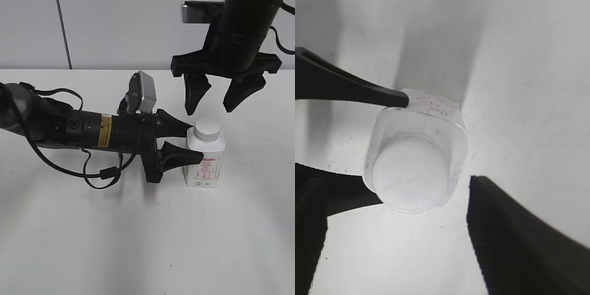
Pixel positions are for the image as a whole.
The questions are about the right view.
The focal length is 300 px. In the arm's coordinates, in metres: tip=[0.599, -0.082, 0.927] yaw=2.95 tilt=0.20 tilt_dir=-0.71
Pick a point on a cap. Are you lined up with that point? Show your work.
Cap: pixel (408, 174)
Spot straight below the gripper: (405, 176)
Gap right in the picture ≈ 0.002 m
Gap up in the picture ≈ 0.001 m
Picture right, in the arm's axes = (cos(yaw), sin(yaw)) = (cos(2.95), sin(2.95)) = (-0.982, 0.190)
Picture up, in the arm's axes = (-sin(yaw), cos(yaw)) = (-0.190, -0.982)
Move = gap right × picture right + gap up × picture up = 0.002 × (-0.982, 0.190) + 0.001 × (-0.190, -0.982) = (-0.002, -0.001) m
Target = tip + move = (0.599, -0.082) + (-0.002, -0.001) = (0.597, -0.083) m
Distance to move = √((-0.002)² + (-0.001)²) = 0.002 m
Lined up (within 0.02 m)? 0.002 < 0.02, so yes
